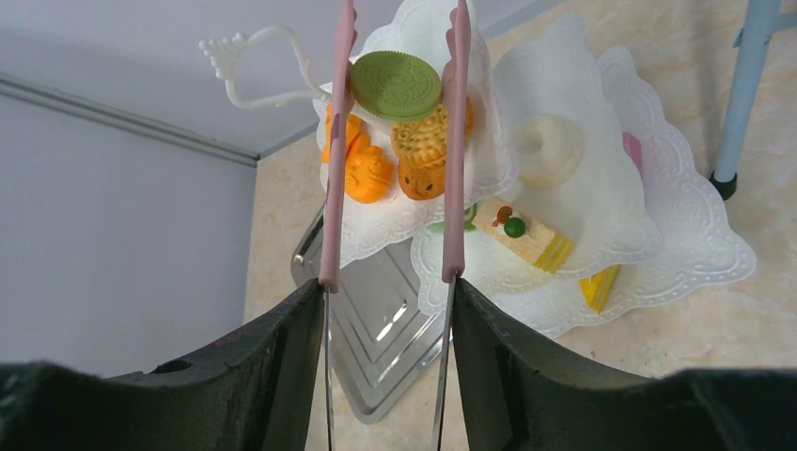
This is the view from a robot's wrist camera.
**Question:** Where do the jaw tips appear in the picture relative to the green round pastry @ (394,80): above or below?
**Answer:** below

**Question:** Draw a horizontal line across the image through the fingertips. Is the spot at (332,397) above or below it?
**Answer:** below

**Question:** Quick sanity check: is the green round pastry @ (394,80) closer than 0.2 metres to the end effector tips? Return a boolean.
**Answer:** true

